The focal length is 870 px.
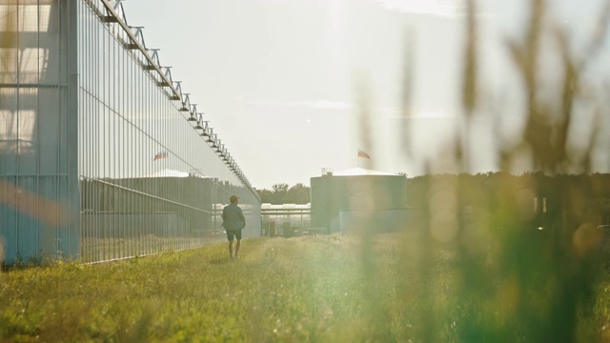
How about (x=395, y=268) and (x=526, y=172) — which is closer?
(x=526, y=172)

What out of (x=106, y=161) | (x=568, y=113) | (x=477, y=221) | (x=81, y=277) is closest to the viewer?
(x=568, y=113)

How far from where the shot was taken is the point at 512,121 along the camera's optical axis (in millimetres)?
5305

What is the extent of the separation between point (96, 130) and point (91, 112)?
0.79 m

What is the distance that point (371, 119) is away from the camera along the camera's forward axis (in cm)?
588

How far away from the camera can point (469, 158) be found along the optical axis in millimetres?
5543

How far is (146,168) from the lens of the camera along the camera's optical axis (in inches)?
1244

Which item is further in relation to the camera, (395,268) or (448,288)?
(395,268)

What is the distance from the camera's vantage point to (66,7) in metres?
20.9

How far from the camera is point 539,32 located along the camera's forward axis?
4.93 m

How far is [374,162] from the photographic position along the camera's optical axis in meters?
6.38

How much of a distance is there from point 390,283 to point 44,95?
1248 cm

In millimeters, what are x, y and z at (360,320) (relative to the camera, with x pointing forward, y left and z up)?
(7594, -488, -1305)

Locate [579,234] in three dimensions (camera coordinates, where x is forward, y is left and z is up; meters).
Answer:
(7.24, -2.29, -0.53)

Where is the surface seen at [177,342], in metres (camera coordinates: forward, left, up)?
(6.53, 0.96, -1.29)

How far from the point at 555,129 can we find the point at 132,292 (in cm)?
680

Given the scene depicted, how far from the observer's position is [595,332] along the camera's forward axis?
6789 mm

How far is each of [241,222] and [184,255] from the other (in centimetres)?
357

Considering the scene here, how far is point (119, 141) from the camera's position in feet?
86.3

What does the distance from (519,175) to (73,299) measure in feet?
18.9

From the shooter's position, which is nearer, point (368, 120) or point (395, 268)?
point (368, 120)

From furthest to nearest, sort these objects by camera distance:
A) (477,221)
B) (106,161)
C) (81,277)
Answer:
(106,161), (81,277), (477,221)

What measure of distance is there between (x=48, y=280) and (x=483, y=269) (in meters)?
7.99
